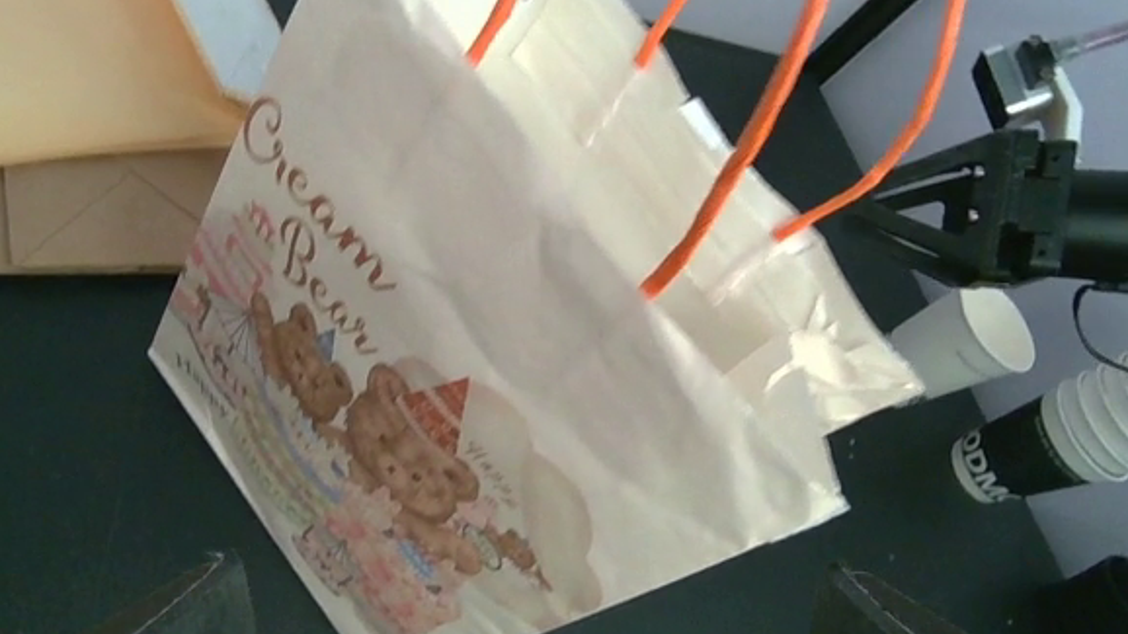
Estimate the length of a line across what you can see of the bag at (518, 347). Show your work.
Actual size ≈ 20.3 cm
Opposite edges: (292, 16), (677, 578)
Apparent size = √((677 − 292)² + (578 − 16)²) = 681 px
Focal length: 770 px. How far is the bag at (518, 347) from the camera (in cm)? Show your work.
Distance from the camera = focal length × actual size / apparent size = 770 × 20.3 / 681 = 23.0 cm
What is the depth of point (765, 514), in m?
0.190
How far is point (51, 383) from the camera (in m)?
0.359
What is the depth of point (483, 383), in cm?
23.6
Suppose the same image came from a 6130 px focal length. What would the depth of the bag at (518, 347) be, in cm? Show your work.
Distance from the camera = focal length × actual size / apparent size = 6130 × 20.3 / 681 = 182.7 cm
